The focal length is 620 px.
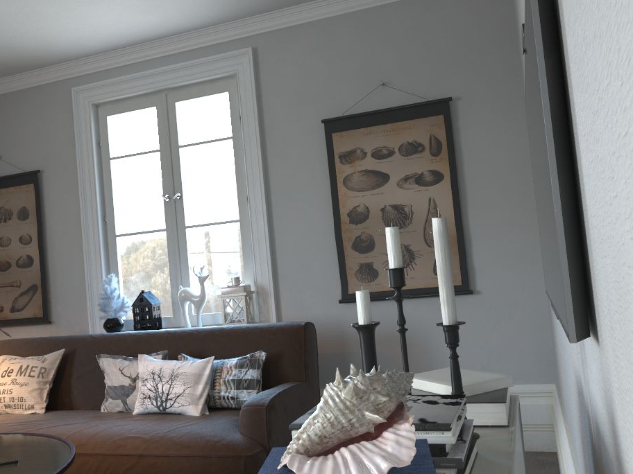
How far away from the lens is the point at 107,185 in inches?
173

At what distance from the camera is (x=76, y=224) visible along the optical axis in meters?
4.42

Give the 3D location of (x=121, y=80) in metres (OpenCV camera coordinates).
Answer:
(-1.36, -1.10, 4.27)

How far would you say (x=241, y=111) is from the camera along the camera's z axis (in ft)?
13.1

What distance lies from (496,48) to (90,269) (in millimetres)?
3051

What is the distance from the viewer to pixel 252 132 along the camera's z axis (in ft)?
13.0

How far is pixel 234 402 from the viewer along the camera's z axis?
3076 millimetres

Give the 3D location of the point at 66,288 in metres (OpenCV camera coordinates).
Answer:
(-1.82, 0.38, 4.44)

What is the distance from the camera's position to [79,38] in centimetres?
398

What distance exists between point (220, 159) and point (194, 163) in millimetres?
196

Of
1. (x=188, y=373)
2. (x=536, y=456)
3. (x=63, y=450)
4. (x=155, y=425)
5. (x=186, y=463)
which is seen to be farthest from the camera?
(x=536, y=456)

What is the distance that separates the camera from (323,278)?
382 cm

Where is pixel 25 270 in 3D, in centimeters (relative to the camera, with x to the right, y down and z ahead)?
(-216, 25, 451)

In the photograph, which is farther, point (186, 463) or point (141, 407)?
point (141, 407)

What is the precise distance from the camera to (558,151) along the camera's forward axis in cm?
93

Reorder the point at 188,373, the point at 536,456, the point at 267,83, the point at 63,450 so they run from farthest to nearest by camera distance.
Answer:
1. the point at 267,83
2. the point at 536,456
3. the point at 188,373
4. the point at 63,450

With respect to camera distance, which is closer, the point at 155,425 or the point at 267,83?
the point at 155,425

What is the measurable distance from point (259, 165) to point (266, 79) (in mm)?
562

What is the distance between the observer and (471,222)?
3.54 metres

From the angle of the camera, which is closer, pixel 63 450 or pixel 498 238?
pixel 63 450

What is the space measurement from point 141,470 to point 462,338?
188cm

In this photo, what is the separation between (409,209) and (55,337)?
2.31 m

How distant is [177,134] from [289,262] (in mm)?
1210
